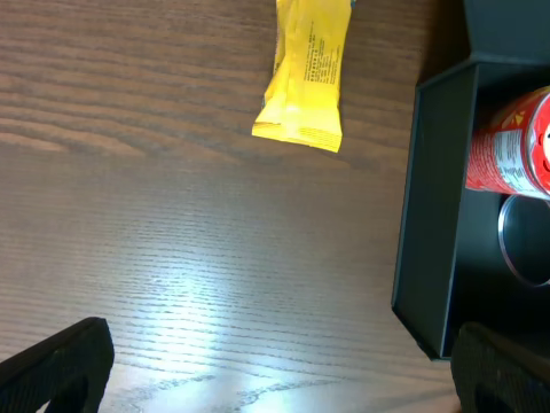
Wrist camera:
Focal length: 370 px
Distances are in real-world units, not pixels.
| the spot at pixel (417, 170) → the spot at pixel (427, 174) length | 1.9 cm |
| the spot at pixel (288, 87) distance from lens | 25.9 cm |
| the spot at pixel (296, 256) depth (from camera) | 30.2 cm |
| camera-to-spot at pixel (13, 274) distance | 30.2 cm |
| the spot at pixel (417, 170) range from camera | 27.5 cm |
